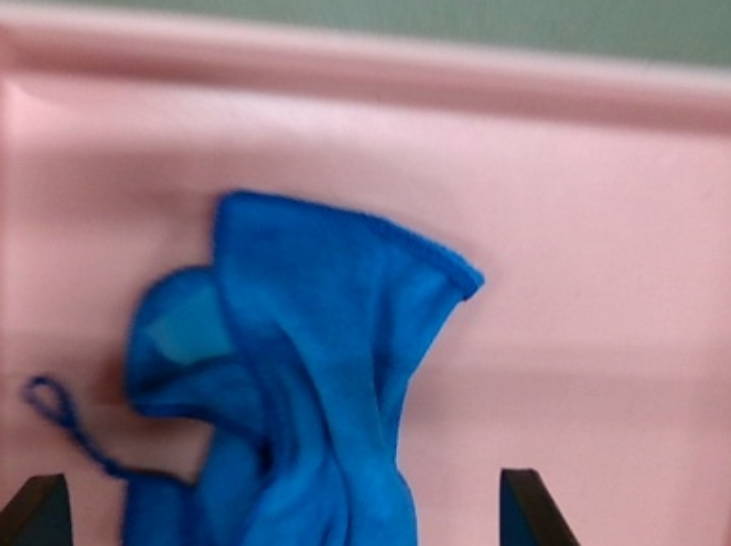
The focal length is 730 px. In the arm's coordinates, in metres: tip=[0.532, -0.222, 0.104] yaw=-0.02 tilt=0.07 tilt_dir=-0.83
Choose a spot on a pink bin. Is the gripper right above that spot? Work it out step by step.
Pink bin: pixel (630, 199)
Where the gripper would land: (287, 357)
Gap right in the picture ≈ 0.131 m
Gap up in the picture ≈ 0.048 m
Picture right, in the arm's axes = (cos(yaw), sin(yaw)) = (cos(-0.02), sin(-0.02)) = (1.000, -0.020)
Picture up, in the arm's axes = (-sin(yaw), cos(yaw)) = (0.020, 1.000)
Move = gap right × picture right + gap up × picture up = 0.131 × (1.000, -0.020) + 0.048 × (0.020, 1.000) = (0.132, 0.045) m
Goal = tip + move = (0.532, -0.222) + (0.132, 0.045) = (0.664, -0.177) m
Distance to move = √(0.132² + 0.045²) = 0.139 m
Lined up (within 0.02 m)? 0.139 ≥ 0.02, so no
